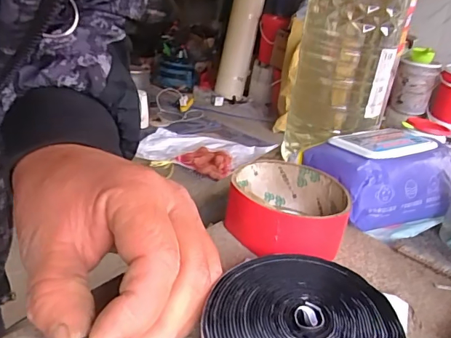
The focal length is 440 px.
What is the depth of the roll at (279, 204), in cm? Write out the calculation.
Endpoints: (226, 208), (351, 208)
True span ≈ 8.7 cm
Apparent span = 351 - 226 = 125 px
Distance from the camera = focal length * true span / apparent span = 440 * 8.7 / 125 = 30.6 cm
